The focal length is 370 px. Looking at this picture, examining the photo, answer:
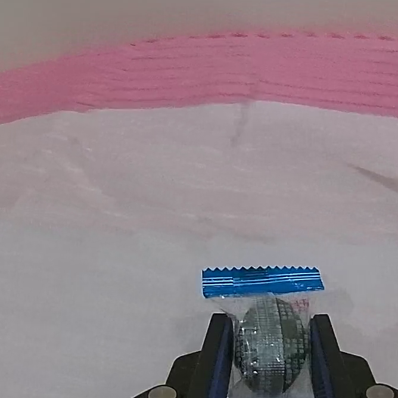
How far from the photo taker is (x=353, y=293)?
15.0 centimetres

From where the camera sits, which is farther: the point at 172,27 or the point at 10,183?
the point at 172,27

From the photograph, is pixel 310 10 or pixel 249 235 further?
pixel 310 10

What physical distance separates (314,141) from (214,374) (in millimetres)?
179

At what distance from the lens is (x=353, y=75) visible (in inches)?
11.35

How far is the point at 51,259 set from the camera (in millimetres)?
201

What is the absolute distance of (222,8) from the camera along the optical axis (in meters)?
0.363

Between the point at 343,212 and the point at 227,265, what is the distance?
0.067 metres

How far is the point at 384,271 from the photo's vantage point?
0.154 meters

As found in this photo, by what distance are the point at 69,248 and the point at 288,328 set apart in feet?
0.475

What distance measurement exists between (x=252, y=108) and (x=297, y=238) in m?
0.126

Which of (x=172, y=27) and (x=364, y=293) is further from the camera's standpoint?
(x=172, y=27)

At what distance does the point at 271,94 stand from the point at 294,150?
7.6cm

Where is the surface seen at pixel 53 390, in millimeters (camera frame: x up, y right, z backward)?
(-85, -72, -145)

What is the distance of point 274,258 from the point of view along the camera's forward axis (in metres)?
0.172

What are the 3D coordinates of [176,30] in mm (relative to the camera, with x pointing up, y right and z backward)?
(194, -33, -393)

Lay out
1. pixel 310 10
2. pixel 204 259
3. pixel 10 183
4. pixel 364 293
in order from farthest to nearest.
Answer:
1. pixel 310 10
2. pixel 10 183
3. pixel 204 259
4. pixel 364 293

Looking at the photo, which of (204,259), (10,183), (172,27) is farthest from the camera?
(172,27)

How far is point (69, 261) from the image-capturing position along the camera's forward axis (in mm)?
198

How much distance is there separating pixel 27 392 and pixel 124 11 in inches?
15.51

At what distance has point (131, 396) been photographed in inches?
5.42

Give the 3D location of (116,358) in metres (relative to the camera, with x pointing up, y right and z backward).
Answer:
(-0.070, -0.040, -0.152)

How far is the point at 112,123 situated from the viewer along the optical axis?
0.963 ft
